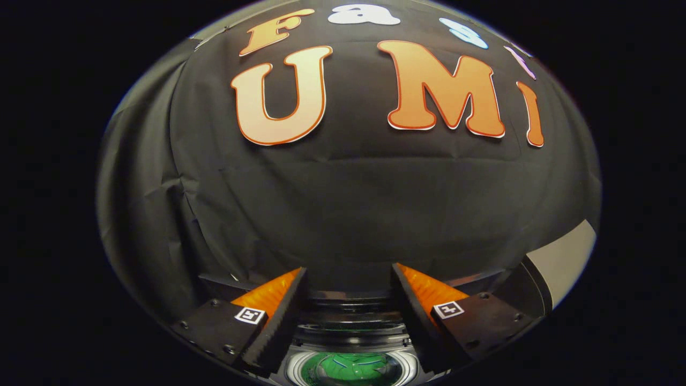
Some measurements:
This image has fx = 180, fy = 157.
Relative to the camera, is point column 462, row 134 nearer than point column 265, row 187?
yep
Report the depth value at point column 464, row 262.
The camera is 51.5 cm from point column 464, row 262.
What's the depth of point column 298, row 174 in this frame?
About 44.0 cm from the camera.
